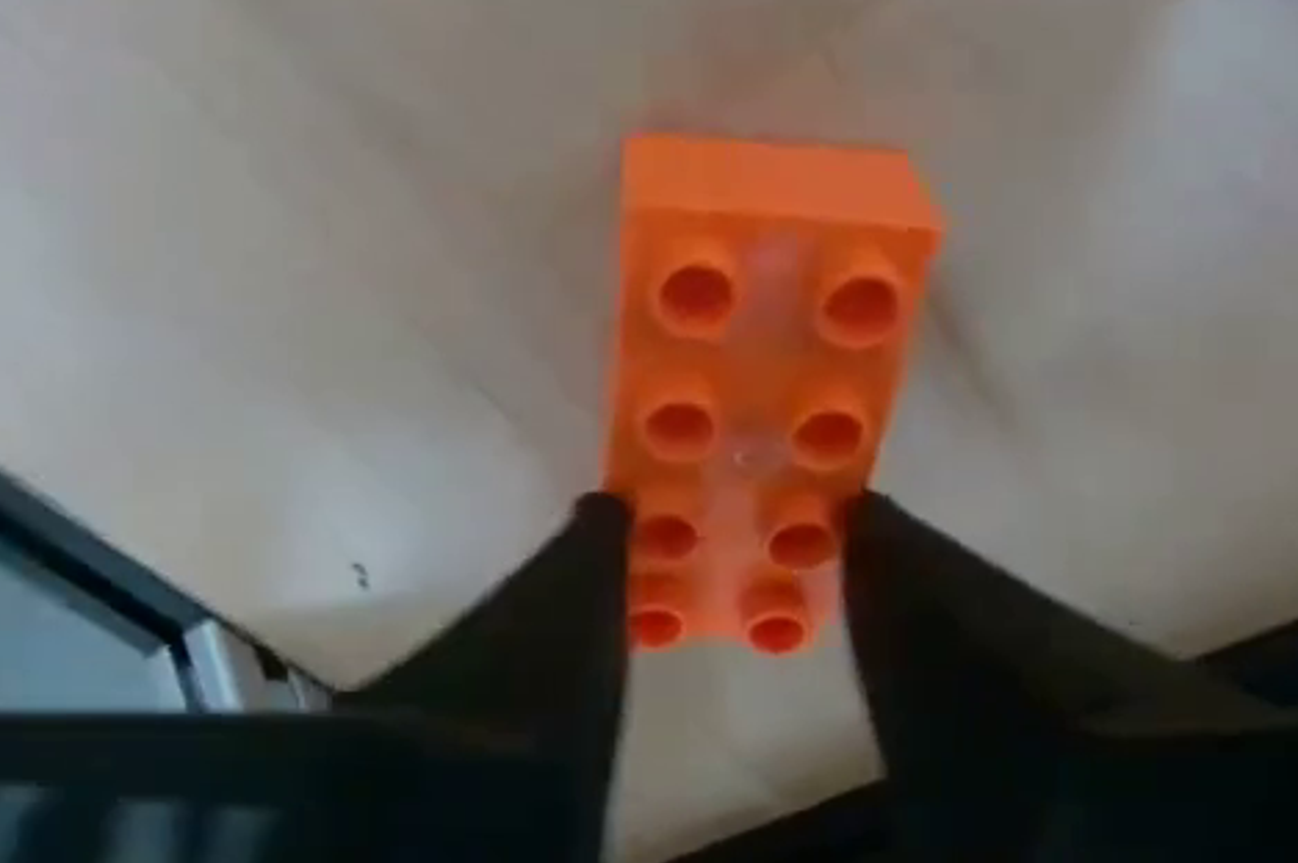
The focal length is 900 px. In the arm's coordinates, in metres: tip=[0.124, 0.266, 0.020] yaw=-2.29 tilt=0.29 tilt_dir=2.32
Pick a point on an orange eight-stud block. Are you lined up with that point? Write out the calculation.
Orange eight-stud block: at (759, 402)
Going straight down, the gripper lands at: (732, 525)
Error right in the picture: about 0.001 m
Error up in the picture: about 0.021 m
Picture right, in the arm's axes = (cos(yaw), sin(yaw)) = (cos(-2.29), sin(-2.29)) = (-0.659, -0.752)
Picture up, in the arm's axes = (-sin(yaw), cos(yaw)) = (0.752, -0.659)
Move = error right * picture right + error up * picture up = 0.001 * (-0.659, -0.752) + 0.021 * (0.752, -0.659) = (0.015, -0.015) m
New position = tip + move = (0.124, 0.266) + (0.015, -0.015) = (0.139, 0.251) m
Length of the move = sqrt(0.015^2 + (-0.015)^2) = 0.021 m
Lined up (within 0.02 m)? 0.021 >= 0.02, so no
